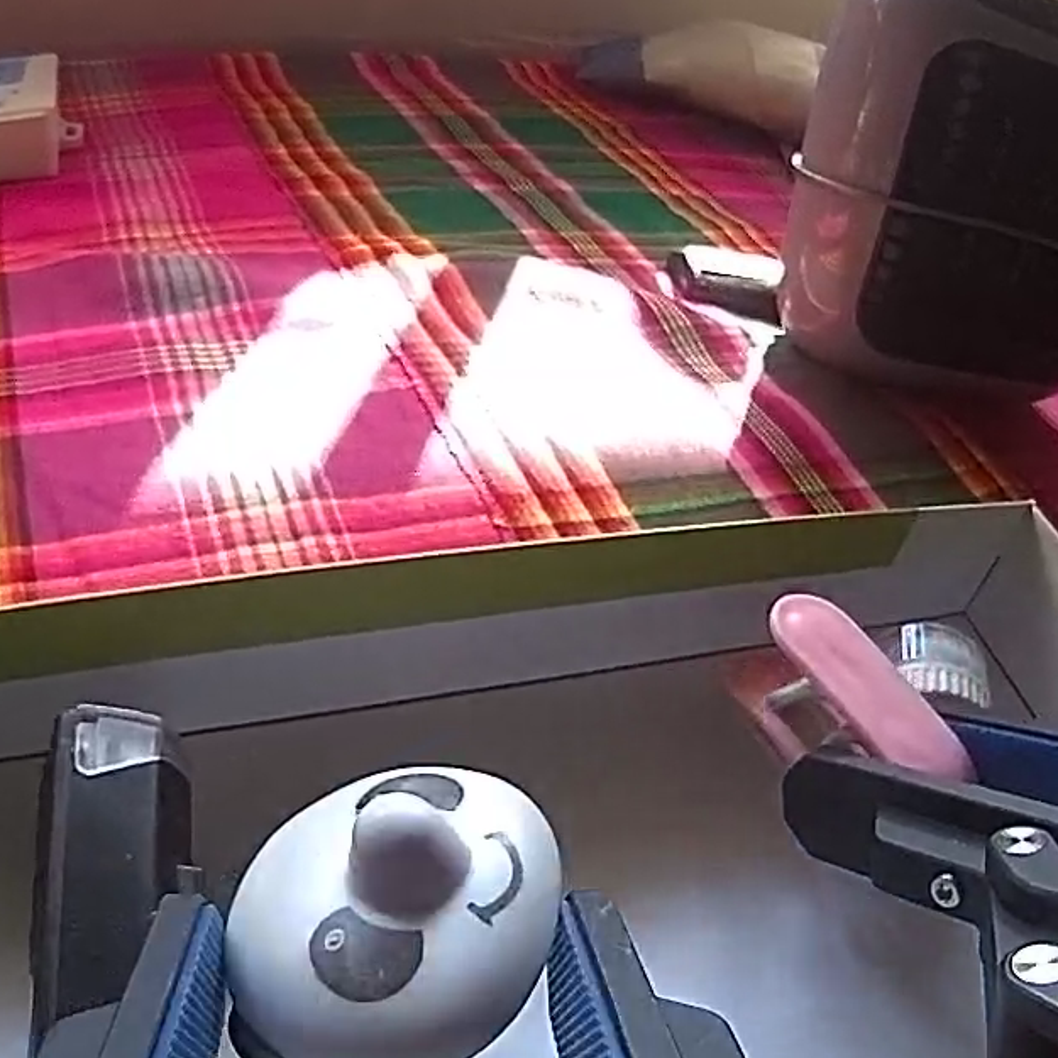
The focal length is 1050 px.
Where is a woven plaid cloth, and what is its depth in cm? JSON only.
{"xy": [361, 303], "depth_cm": 27.4}
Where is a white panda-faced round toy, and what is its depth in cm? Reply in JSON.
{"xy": [388, 930], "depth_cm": 10.8}
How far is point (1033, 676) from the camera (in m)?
0.20
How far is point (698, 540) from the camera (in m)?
0.17
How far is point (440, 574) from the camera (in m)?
0.16
